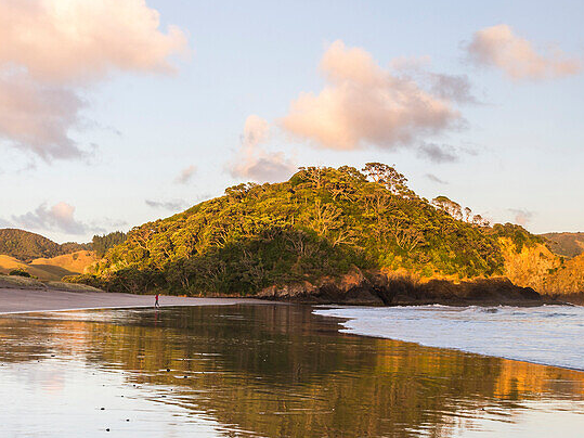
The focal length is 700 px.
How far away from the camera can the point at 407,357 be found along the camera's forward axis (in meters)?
17.0

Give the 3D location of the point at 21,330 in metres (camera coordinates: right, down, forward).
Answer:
(-8.65, 3.56, 21.75)

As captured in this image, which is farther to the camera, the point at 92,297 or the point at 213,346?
the point at 92,297

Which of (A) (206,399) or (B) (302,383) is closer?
(A) (206,399)

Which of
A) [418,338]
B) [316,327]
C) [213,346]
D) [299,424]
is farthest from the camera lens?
[316,327]

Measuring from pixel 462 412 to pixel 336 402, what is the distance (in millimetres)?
1594

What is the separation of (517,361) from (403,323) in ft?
72.3

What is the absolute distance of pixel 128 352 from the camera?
15619 mm

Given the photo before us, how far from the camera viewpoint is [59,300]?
60947 millimetres

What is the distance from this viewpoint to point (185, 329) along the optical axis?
88.4 ft

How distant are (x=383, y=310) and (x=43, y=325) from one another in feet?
177

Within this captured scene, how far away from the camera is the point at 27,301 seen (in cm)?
5235

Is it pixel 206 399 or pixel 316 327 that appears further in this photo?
pixel 316 327

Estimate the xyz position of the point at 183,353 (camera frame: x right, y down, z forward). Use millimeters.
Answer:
(-2512, 3142, 15926)

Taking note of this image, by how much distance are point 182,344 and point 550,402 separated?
11235mm

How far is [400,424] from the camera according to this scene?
25.4ft

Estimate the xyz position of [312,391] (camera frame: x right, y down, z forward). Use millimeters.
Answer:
(299, 2544, 10122)

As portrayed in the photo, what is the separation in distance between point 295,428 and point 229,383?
3.76 meters

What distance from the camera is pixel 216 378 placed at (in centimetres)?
1131

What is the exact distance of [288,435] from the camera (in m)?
6.86

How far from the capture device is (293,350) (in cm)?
1779

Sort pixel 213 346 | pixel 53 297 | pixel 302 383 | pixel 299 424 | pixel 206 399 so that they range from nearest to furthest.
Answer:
1. pixel 299 424
2. pixel 206 399
3. pixel 302 383
4. pixel 213 346
5. pixel 53 297

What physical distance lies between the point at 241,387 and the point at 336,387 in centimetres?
150
